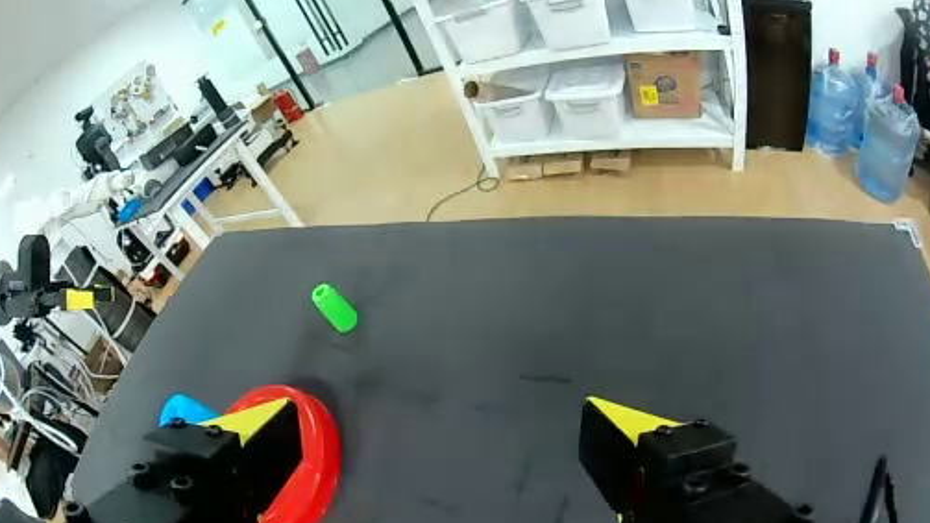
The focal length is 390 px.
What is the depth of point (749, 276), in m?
0.267
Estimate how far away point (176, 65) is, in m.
3.393
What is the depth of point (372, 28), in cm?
300.9
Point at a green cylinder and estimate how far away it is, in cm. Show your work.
Position in the image: (330, 300)
Endpoints: (317, 286), (351, 327)
Size in pixels = sqrt((351 - 317)^2 + (327 - 286)^2) = 53 px
Physical size ≈ 5.7 cm
Depth = focal length * physical size / size in pixels = 390 * 5.7 / 53 = 41.9 cm
